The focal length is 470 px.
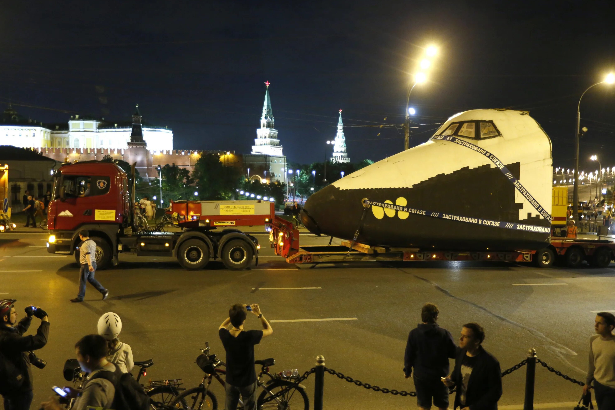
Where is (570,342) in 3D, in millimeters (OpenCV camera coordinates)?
(4661, 2444, 8235)

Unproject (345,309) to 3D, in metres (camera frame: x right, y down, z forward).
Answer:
(0.82, 2.28, 10.17)

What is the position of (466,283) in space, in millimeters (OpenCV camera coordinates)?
(4442, 2208, 13025)

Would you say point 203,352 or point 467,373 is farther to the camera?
point 203,352

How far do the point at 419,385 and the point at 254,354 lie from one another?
3.08 meters

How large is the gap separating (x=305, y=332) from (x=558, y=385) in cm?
406

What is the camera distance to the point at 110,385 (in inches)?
119

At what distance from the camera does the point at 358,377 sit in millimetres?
6577

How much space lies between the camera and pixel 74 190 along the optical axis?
46.3 ft

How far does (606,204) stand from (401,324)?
34.6 meters

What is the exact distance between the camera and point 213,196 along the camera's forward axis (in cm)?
7057

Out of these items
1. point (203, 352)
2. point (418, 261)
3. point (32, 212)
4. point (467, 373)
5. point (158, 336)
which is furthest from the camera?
point (32, 212)

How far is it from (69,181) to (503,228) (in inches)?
507

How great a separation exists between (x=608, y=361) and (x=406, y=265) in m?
11.4

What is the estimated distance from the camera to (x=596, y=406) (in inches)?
247

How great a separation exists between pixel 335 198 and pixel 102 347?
10.3 m

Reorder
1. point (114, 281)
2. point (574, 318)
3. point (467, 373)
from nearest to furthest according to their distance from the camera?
point (467, 373) < point (574, 318) < point (114, 281)

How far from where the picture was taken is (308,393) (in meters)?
6.14

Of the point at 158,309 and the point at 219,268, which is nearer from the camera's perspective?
the point at 158,309

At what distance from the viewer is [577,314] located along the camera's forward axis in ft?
33.1

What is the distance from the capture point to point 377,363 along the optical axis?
712 centimetres

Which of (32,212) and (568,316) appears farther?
(32,212)

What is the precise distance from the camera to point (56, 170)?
14530 millimetres
